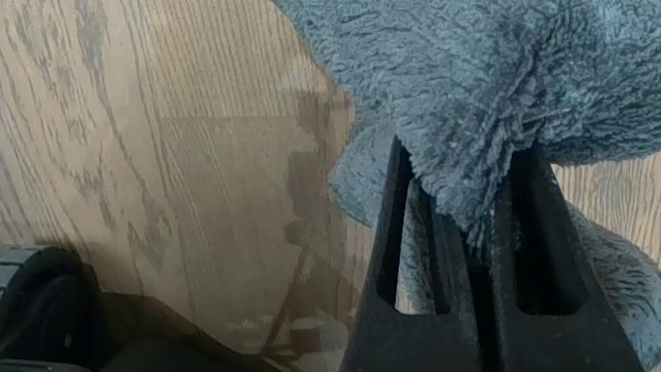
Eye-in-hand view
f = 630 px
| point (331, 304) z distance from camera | 562mm. |
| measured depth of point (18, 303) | 491mm. |
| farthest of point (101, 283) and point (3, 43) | Point (101, 283). |
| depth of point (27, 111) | 525mm. |
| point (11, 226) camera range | 575mm. |
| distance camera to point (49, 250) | 530mm. |
